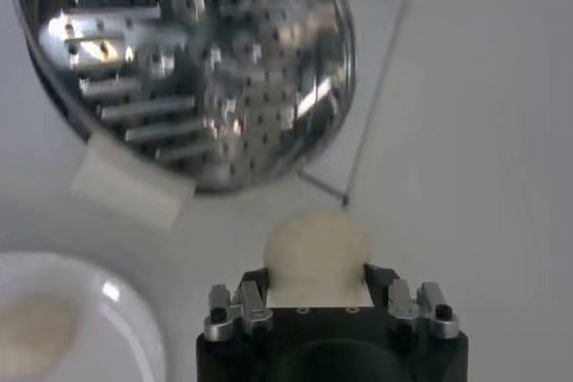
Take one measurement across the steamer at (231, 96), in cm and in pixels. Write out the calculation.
True span ≈ 28.1 cm
Endpoints: (50, 96), (352, 96)
Span in pixels = 352 − 50 = 302 px
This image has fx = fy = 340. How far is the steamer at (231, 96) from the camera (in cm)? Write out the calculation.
Depth = focal length × true span / span in pixels = 340 × 28.1 / 302 = 31.6 cm
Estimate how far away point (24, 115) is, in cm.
39.2
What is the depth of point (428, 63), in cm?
75.2
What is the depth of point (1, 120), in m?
0.381
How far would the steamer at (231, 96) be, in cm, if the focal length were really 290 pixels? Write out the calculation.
Depth = focal length × true span / span in pixels = 290 × 28.1 / 302 = 27.0 cm
